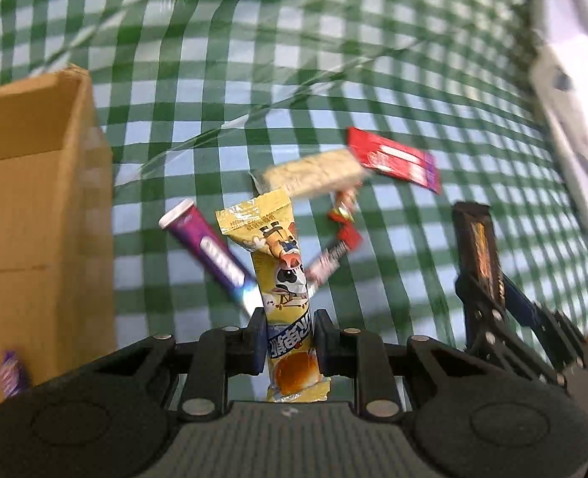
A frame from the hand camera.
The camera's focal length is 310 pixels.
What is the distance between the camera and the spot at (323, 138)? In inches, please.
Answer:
Roughly 14.6 inches.
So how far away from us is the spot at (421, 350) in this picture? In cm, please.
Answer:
8.3 centimeters or so.
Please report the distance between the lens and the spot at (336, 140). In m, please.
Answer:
I'd estimate 0.373 meters.
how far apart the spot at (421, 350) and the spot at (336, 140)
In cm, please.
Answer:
Close to 32.9 centimeters.
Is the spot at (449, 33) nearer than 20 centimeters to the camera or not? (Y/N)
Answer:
N
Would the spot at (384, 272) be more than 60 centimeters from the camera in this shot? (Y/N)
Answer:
N
